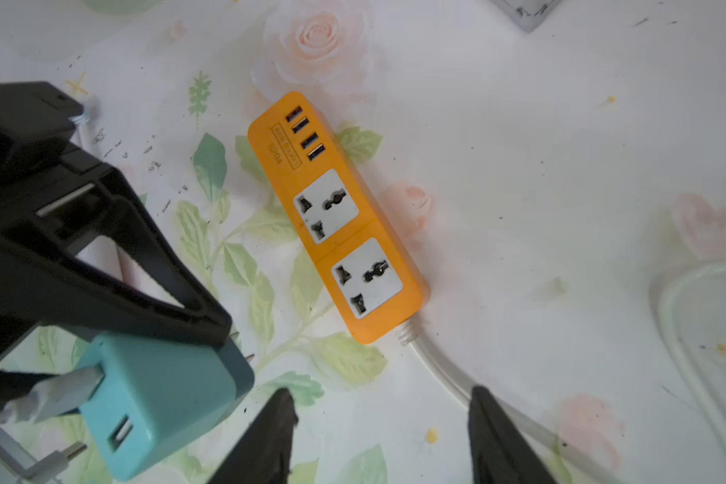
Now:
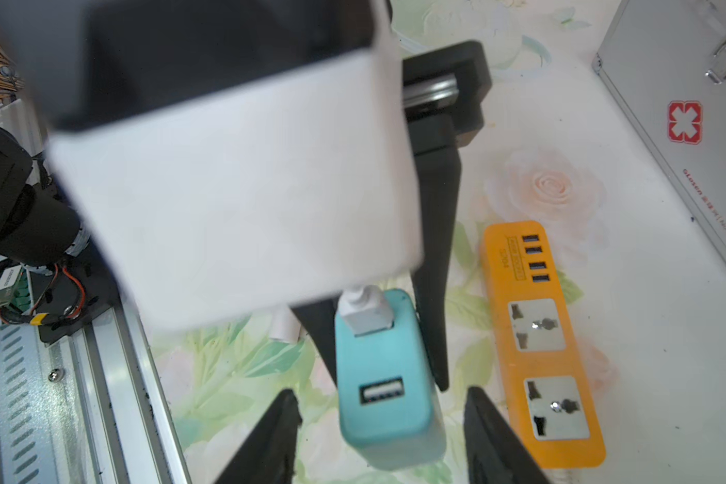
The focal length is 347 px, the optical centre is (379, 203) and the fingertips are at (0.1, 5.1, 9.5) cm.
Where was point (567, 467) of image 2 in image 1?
[399, 324]
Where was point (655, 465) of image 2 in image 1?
[489, 264]
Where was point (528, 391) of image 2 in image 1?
[338, 278]
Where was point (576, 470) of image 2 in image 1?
[414, 318]
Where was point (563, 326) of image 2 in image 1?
[351, 191]
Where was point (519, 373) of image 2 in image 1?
[326, 265]
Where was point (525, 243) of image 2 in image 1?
[291, 123]
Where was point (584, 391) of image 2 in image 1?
[389, 244]
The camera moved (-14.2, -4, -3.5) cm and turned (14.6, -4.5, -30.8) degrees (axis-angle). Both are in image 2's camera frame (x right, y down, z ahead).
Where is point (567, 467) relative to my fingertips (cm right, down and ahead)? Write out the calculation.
In image 1: (399, 324)
Lens distortion: small
Without the rotation = (399, 324) rotated by (-14.6, 4.5, 30.8) degrees = (331, 431)
Disparity in x = 331 − 567 = -236 px
Pixels from centre = 331 − 379 = -48 px
Depth = (focal length × move right − pixels from centre × move ahead) ÷ disparity = (347 × (-14.2) − (-48) × (-3.5)) ÷ (-236) = (-4927.4 − 168) ÷ (-236) = -5095.4 ÷ (-236) = 21.6 cm
Right of the camera ≈ 11.8 cm
Down from the camera ≈ 15.3 cm
From the fingertips = (right, down, depth) − fingertips = (11.8, 15.3, 21.6) − (0.1, 5.1, 9.5) = (11.7, 10.2, 12.1) cm
If I closed now, would that point be between the fingertips? no
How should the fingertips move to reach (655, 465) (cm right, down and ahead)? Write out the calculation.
In image 1: (489, 264)
Lens distortion: small
Without the rotation = (489, 264) rotated by (-14.6, 4.5, 30.8) degrees = (453, 424)
Disparity in x = 453 − 655 = -202 px
Pixels from centre = 453 − 379 = 74 px
Depth = (focal length × move right − pixels from centre × move ahead) ÷ disparity = (347 × (-14.2) − 74 × (-3.5)) ÷ (-202) = (-4927.4 − (-259)) ÷ (-202) = -4668.4 ÷ (-202) = 23.1 cm
Right of the camera ≈ 18.5 cm
Down from the camera ≈ 16.3 cm
From the fingertips = (right, down, depth) − fingertips = (18.5, 16.3, 23.1) − (0.1, 5.1, 9.5) = (18.4, 11.2, 13.6) cm
If I closed now, would that point be between the fingertips? no
